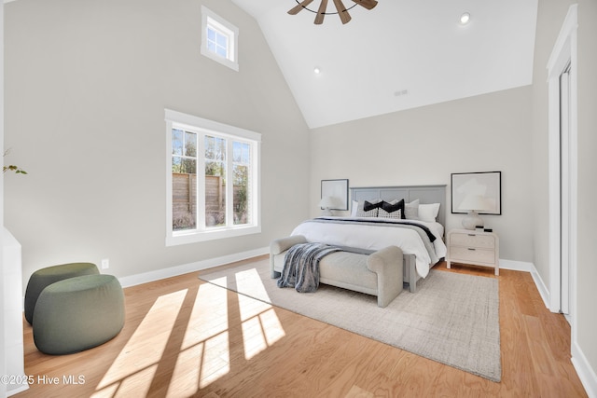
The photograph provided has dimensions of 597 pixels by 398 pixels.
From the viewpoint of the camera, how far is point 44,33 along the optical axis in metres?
2.71

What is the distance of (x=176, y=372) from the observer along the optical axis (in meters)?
1.72

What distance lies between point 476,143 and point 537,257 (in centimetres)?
191

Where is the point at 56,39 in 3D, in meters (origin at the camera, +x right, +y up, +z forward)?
(-2.50, 1.65, 2.78)

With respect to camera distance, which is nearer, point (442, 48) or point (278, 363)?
point (278, 363)

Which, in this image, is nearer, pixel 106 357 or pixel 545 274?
pixel 106 357

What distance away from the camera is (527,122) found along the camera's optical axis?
4008mm

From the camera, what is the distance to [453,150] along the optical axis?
459cm

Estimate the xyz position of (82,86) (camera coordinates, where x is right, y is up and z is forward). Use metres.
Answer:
(-2.38, 1.24, 2.97)

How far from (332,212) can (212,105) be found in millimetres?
3265

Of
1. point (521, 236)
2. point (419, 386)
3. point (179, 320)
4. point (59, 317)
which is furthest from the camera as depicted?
point (521, 236)

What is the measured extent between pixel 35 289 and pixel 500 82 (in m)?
6.21

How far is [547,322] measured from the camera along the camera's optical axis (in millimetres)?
2357

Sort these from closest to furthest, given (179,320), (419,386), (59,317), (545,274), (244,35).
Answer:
(419,386), (59,317), (179,320), (545,274), (244,35)

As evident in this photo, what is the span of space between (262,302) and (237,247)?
1.99m

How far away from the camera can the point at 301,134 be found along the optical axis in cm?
620

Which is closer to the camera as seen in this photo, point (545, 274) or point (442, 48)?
point (545, 274)

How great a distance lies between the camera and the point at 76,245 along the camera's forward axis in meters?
2.92

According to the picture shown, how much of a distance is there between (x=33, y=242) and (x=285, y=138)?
422 cm

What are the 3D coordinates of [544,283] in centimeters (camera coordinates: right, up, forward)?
(274, -95, 300)

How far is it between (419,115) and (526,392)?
442 cm

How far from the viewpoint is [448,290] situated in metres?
3.17

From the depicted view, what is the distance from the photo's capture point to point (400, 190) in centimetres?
509
